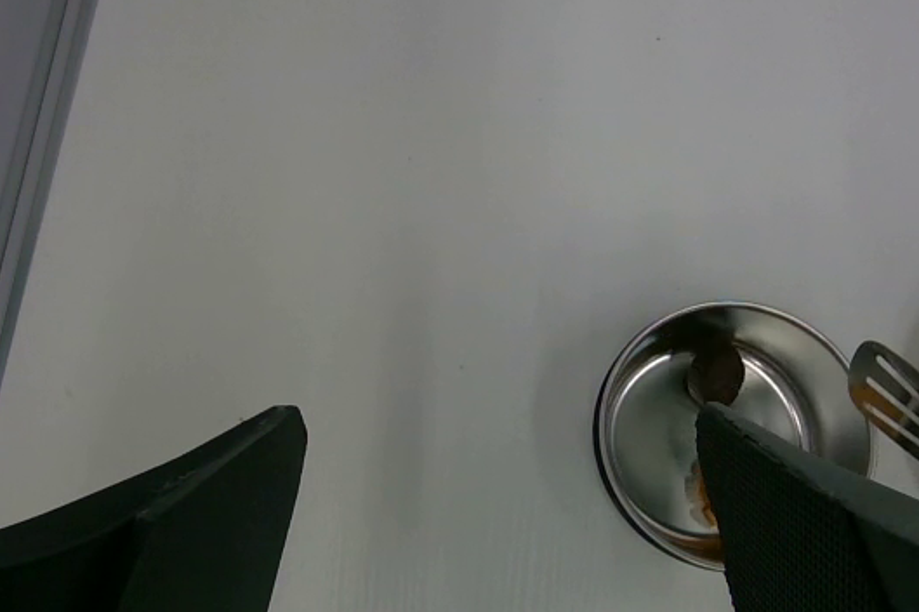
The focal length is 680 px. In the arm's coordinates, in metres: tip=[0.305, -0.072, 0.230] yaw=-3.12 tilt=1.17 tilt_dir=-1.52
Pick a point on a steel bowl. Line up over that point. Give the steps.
Steel bowl: pixel (624, 412)
Where the gripper would land: (521, 490)
Error right in the picture ≈ 0.054 m
Error up in the picture ≈ 0.039 m
Picture right, in the arm's axes = (cos(yaw), sin(yaw)) = (cos(-3.12), sin(-3.12)) = (-1.000, -0.022)
Picture up, in the arm's axes = (-sin(yaw), cos(yaw)) = (0.022, -1.000)
Move = error right × picture right + error up × picture up = 0.054 × (-1.000, -0.022) + 0.039 × (0.022, -1.000) = (-0.053, -0.040) m
Target = tip + move = (0.305, -0.072) + (-0.053, -0.040) = (0.252, -0.112) m
Length of the move = √((-0.053)² + (-0.040)²) = 0.066 m
Lined up before moving (within 0.02 m)? 0.066 ≥ 0.02, so no
